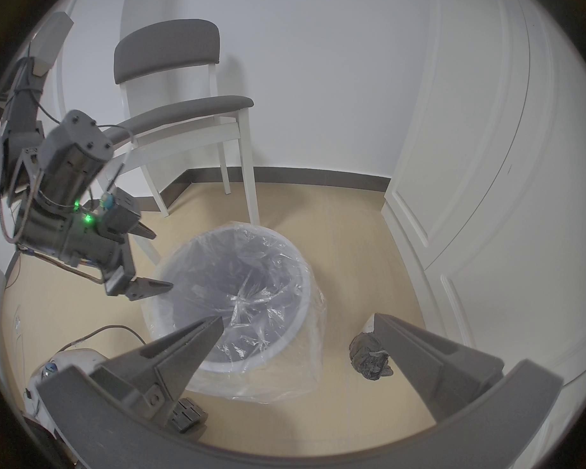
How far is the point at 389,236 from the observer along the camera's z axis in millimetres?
627

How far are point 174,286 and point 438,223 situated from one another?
0.61 m

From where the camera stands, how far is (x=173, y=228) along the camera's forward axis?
62.4 cm

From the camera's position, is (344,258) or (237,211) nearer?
(344,258)

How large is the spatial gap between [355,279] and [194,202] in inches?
31.67

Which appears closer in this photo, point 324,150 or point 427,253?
point 427,253

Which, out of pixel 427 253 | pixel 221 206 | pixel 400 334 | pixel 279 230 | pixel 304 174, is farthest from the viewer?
pixel 304 174

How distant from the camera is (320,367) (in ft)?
1.04

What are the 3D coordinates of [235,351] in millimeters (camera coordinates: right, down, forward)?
(-71, 142, 167)

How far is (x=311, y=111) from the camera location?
62.6 cm

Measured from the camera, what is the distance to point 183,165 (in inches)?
31.19

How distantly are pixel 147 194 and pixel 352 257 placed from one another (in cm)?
95.8

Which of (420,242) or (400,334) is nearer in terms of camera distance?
(400,334)

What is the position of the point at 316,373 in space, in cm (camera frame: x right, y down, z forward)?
(5.2, 31.9, 30.6)

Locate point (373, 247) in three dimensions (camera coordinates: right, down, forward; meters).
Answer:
(0.304, 0.048, 0.584)

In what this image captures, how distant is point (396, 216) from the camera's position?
576mm

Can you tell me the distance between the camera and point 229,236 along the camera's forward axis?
29.4 cm

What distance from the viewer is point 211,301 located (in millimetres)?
263

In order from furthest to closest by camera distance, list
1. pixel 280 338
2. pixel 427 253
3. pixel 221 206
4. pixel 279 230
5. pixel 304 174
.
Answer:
pixel 304 174
pixel 221 206
pixel 279 230
pixel 427 253
pixel 280 338

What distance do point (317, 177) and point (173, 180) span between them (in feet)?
2.55

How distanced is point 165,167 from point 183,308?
777 mm

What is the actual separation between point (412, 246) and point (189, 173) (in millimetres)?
1162

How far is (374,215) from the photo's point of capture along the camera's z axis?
2.369 ft
